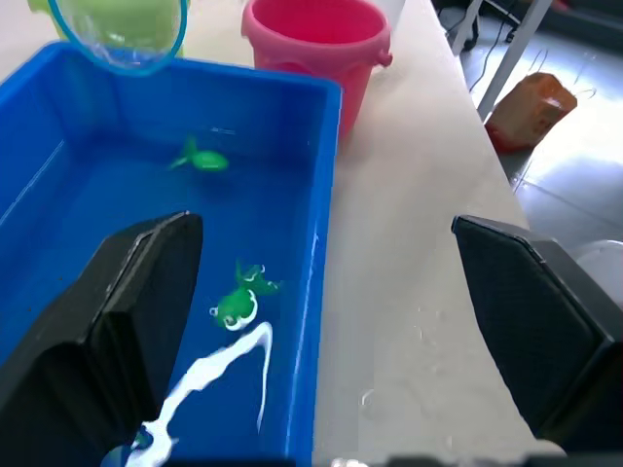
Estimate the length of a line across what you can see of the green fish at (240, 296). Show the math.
Physical span ≈ 4.3 cm
Edge pixels: (217, 323), (264, 269)
Span in pixels = √((264 − 217)² + (323 − 269)²) = 72 px
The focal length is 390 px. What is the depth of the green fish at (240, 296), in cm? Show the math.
Distance = focal length × physical span / span in pixels = 390 × 4.3 / 72 = 23.3 cm
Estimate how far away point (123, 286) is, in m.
0.061
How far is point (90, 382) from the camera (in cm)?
5.8
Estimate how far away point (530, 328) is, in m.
0.070
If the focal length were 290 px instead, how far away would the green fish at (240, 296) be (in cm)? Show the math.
Distance = focal length × physical span / span in pixels = 290 × 4.3 / 72 = 17.3 cm
